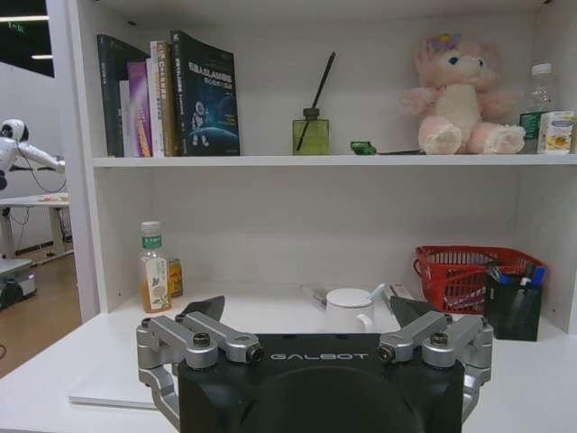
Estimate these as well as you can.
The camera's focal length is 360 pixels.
- Pixel (90,58) or pixel (450,208), which one's closer? Return JSON.
- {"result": "pixel (90,58)"}
- distance from camera to pixel (4,210) in cm? Return JSON.
- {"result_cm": 344.6}
- Work out how far pixel (36,234) is from the camera's viewpoint. Give it in cm. Return JSON.
- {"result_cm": 450.8}
- Does pixel (171,192) lie beyond 70 cm of the camera? Return JSON.
- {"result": true}
- I need to know which is nearer the camera, pixel (2,358) or pixel (229,68). Return JSON.
- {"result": "pixel (229,68)"}
- distance pixel (4,210) and pixel (450,208)
Give it in cm. Return JSON.
- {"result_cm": 410.0}
